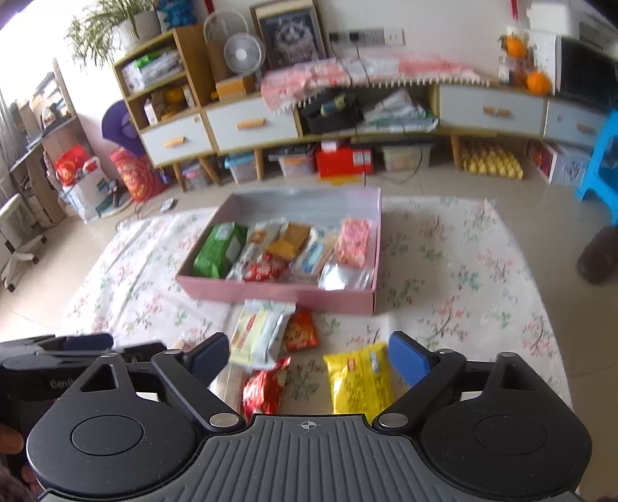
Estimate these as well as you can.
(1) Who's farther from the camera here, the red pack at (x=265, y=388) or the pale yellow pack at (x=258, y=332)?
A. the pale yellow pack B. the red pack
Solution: A
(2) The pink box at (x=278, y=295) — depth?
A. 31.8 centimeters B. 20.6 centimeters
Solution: A
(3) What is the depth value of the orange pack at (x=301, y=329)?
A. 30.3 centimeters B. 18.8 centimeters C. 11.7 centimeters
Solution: A
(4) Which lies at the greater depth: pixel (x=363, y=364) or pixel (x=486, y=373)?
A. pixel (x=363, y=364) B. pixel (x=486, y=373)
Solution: A
